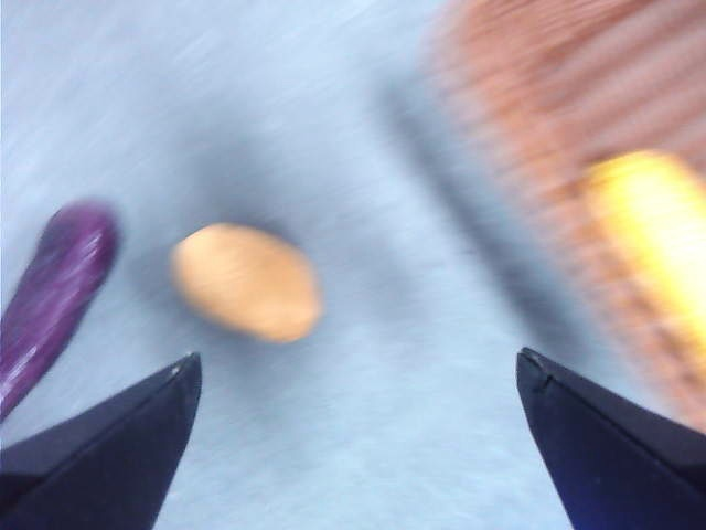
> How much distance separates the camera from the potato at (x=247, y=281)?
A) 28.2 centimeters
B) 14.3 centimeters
A) 28.2 centimeters
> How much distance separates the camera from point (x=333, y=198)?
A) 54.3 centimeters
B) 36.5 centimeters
B) 36.5 centimeters
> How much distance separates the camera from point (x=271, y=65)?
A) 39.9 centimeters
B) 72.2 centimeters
A) 39.9 centimeters
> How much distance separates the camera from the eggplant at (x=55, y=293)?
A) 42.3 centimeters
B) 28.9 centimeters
B) 28.9 centimeters
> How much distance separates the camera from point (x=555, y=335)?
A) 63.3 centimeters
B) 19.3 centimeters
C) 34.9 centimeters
C) 34.9 centimeters
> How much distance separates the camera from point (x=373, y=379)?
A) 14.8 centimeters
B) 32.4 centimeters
B) 32.4 centimeters
